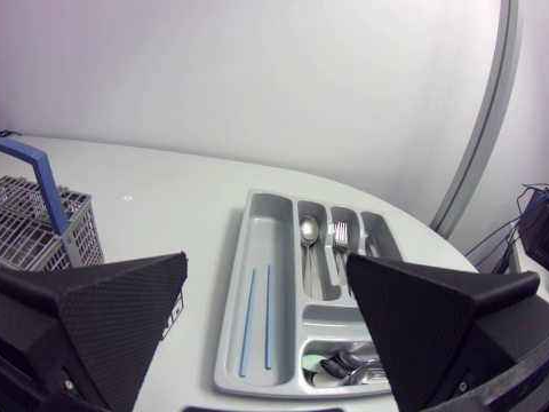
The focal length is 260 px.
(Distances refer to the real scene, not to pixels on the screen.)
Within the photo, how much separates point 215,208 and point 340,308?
0.315 m

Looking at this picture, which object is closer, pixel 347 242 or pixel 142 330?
pixel 142 330

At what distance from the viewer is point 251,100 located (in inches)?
25.90

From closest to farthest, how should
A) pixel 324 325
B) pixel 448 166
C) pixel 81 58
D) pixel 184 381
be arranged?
1. pixel 184 381
2. pixel 324 325
3. pixel 81 58
4. pixel 448 166

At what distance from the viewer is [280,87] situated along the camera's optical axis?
64.2cm

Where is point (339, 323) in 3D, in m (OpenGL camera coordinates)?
(0.088, -0.161, -0.323)

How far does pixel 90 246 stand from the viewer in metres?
0.288

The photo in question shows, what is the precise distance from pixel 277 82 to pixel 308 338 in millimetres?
601

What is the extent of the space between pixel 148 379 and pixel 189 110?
649 millimetres

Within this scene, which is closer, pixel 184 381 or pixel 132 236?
pixel 184 381

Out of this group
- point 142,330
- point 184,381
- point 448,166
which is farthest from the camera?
point 448,166

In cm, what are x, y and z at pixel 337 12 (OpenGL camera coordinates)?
(16.9, 50.1, -52.4)

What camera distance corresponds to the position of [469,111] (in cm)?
66.8

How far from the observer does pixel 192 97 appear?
0.645m

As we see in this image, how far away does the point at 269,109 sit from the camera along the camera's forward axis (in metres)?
0.673

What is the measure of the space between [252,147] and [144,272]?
0.694m

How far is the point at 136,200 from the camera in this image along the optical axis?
48.2 cm

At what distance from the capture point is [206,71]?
60.7 cm

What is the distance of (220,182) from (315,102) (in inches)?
13.24

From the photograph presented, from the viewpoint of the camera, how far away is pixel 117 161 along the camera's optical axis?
59.2 centimetres

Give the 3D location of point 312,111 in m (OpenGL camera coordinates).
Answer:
(0.107, 0.260, -0.681)

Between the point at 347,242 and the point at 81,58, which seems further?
the point at 81,58

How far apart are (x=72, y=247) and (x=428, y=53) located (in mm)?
920
